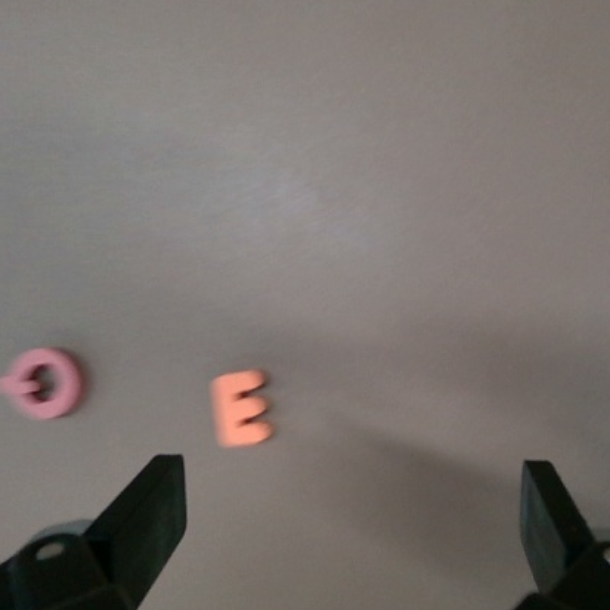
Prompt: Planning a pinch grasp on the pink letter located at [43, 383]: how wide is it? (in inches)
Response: 1.5 in

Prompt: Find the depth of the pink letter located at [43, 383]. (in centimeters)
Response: 26.9 cm

